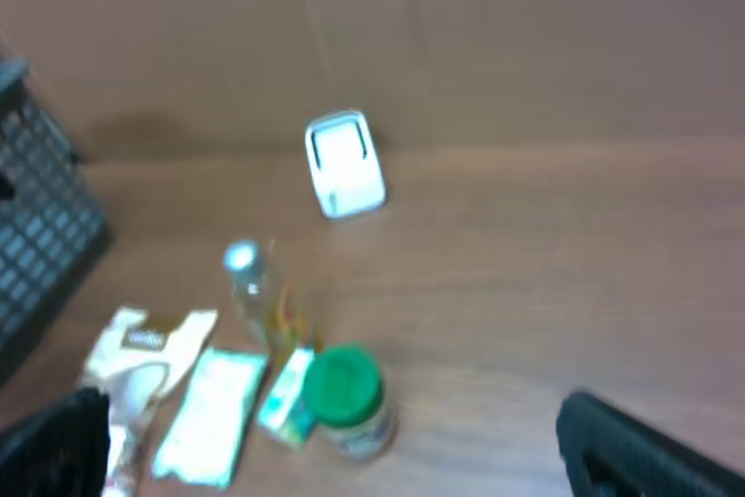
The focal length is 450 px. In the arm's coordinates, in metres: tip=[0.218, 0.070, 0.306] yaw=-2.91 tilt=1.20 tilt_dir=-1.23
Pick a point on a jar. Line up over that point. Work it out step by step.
Jar: at (348, 394)
Where the gripper would land: below the image
Error right in the image: about -0.059 m
Error up in the image: about 0.118 m
Image right, in the arm's axes = (cos(yaw), sin(yaw)) = (cos(-2.91), sin(-2.91)) = (-0.973, -0.230)
Image up, in the arm's axes = (-sin(yaw), cos(yaw)) = (0.230, -0.973)
Move = error right * image right + error up * image up = -0.059 * (-0.973, -0.230) + 0.118 * (0.230, -0.973) = (0.085, -0.101) m
Goal = tip + move = (0.218, 0.070) + (0.085, -0.101) = (0.303, -0.031) m
Distance to move = sqrt(0.085^2 + (-0.101)^2) = 0.132 m
Lined up to begin with (within 0.02 m)? 0.132 >= 0.02, so no
